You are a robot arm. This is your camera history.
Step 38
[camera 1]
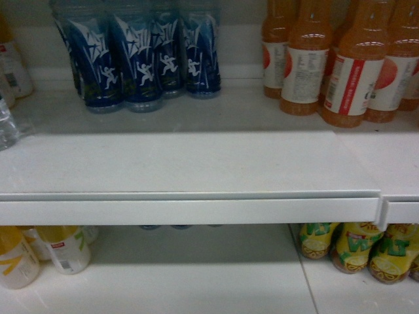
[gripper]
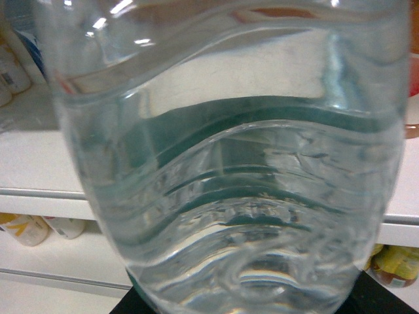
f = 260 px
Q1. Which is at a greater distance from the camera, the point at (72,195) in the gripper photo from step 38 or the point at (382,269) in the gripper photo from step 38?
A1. The point at (382,269) in the gripper photo from step 38

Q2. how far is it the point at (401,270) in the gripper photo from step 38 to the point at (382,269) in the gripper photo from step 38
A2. 2.9 centimetres

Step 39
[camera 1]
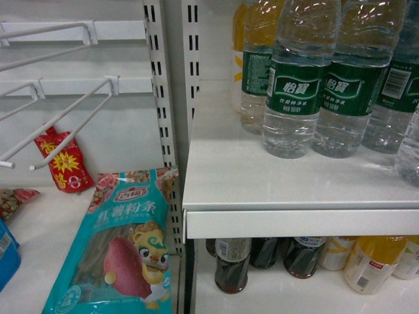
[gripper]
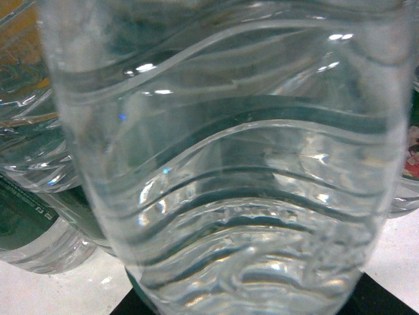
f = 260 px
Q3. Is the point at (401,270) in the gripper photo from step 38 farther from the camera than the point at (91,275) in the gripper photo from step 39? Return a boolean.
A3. True

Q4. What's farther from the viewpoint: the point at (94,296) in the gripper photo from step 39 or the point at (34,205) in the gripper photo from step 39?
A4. The point at (94,296) in the gripper photo from step 39

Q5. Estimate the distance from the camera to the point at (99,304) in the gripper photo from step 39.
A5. 20.2 centimetres

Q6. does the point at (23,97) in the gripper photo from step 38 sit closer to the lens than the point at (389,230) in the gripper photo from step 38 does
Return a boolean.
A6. False

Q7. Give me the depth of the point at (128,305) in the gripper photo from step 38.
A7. 6.1 centimetres

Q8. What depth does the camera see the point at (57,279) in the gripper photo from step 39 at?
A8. 22.0 centimetres

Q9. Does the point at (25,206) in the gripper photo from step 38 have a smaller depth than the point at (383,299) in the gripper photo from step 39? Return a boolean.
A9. False

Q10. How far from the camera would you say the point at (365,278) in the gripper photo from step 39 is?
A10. 7.0 centimetres

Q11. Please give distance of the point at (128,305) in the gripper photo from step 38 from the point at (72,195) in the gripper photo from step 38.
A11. 30.9 centimetres

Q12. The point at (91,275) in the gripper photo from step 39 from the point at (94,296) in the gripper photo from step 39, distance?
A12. 1.8 centimetres

